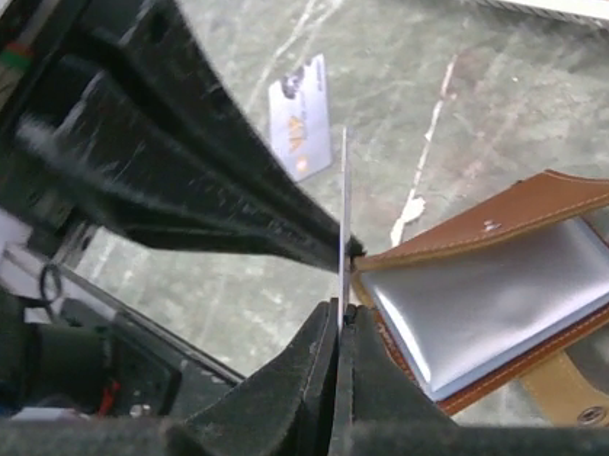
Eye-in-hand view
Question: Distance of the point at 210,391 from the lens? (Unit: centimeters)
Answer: 42.7 centimetres

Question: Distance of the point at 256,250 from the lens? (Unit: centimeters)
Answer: 22.6 centimetres

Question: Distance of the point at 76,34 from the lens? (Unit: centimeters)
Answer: 14.7 centimetres

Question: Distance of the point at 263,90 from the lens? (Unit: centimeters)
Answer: 46.7 centimetres

